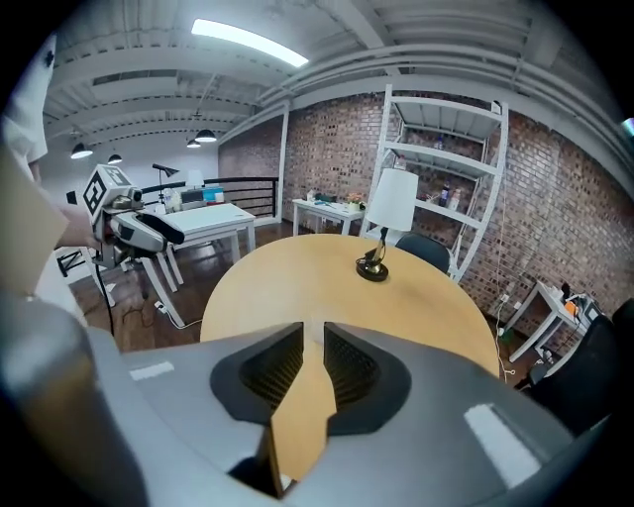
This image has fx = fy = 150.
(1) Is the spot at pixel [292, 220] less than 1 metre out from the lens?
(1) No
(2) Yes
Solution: 1
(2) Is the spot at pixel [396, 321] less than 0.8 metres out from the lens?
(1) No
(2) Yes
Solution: 2
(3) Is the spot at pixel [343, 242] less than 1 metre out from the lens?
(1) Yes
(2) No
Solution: 1
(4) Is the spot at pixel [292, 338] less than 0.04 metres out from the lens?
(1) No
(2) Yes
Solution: 1
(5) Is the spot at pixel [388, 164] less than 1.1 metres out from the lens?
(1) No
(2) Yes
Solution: 1
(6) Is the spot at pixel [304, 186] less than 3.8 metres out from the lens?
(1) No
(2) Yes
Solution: 2
